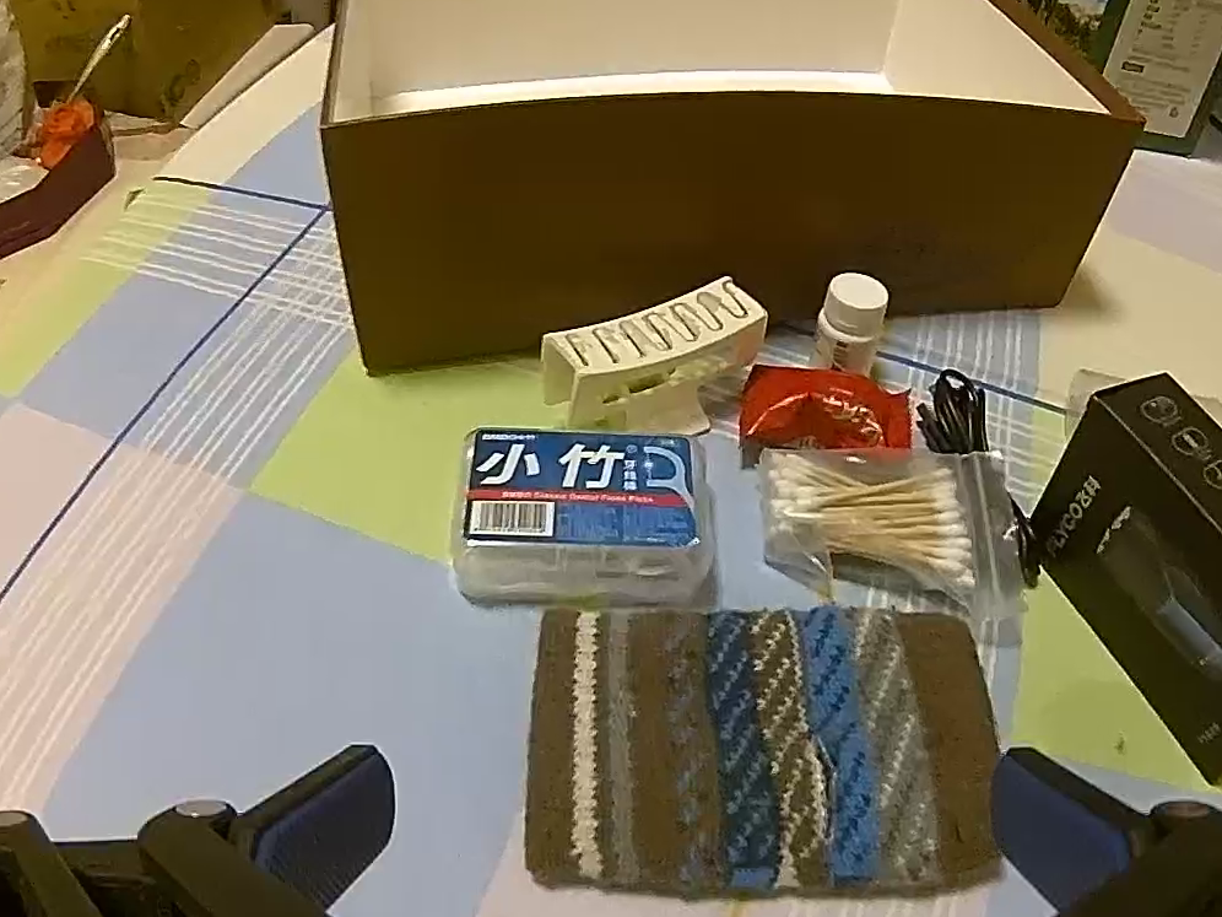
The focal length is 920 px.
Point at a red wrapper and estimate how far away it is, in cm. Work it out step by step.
Location: (828, 409)
Edge pixels: (742, 404), (911, 414)
Size in pixels = sqrt((911 - 742)**2 + (414 - 404)**2) = 169 px
Real size ~ 6.8 cm
Depth = focal length * real size / size in pixels = 920 * 6.8 / 169 = 37.0 cm
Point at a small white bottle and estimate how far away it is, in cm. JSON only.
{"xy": [855, 298], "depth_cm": 35.8}
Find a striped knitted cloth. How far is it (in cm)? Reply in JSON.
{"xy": [706, 753], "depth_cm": 26.0}
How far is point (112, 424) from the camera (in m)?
0.333
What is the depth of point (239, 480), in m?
0.324
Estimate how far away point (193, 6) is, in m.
0.987
